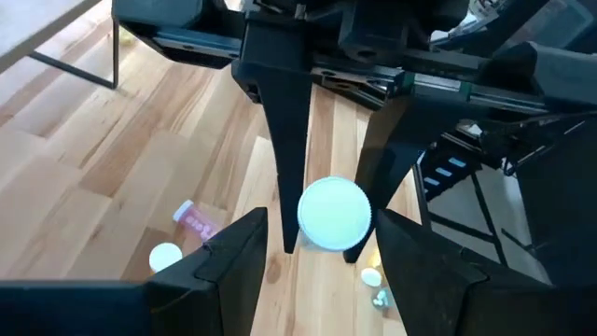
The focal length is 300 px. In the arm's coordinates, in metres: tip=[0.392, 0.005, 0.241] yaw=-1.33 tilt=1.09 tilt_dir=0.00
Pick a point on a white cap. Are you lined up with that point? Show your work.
White cap: pixel (166, 253)
Going straight down, the gripper lands at: (328, 223)
Gap right in the picture ≈ -0.055 m
Gap up in the picture ≈ 0.059 m (as if seen from straight overhead; perspective puts the point's pixel below the landing spot)
Picture right, in the arm's axes = (cos(yaw), sin(yaw)) = (cos(-1.33), sin(-1.33)) = (0.238, -0.971)
Picture up, in the arm's axes = (-sin(yaw), cos(yaw)) = (0.971, 0.238)
Move = gap right · picture right + gap up · picture up = -0.055 · (0.238, -0.971) + 0.059 · (0.971, 0.238) = (0.044, 0.067) m
Target = tip + move = (0.392, 0.005) + (0.044, 0.067) = (0.436, 0.072) m
Length of the move = √(0.044² + 0.067²) = 0.080 m
Lined up (within 0.02 m)? 0.080 ≥ 0.02, so no
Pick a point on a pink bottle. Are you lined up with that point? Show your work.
Pink bottle: pixel (189, 217)
Going straight down, the gripper lands at: (328, 223)
Gap right in the picture ≈ -0.042 m
Gap up in the picture ≈ 0.123 m
Picture right, in the arm's axes = (cos(yaw), sin(yaw)) = (cos(-1.33), sin(-1.33)) = (0.238, -0.971)
Picture up, in the arm's axes = (-sin(yaw), cos(yaw)) = (0.971, 0.238)
Move = gap right · picture right + gap up · picture up = -0.042 · (0.238, -0.971) + 0.123 · (0.971, 0.238) = (0.109, 0.070) m
Target = tip + move = (0.392, 0.005) + (0.109, 0.070) = (0.501, 0.075) m
Length of the move = √(0.109² + 0.070²) = 0.130 m
Lined up (within 0.02 m)? 0.130 ≥ 0.02, so no
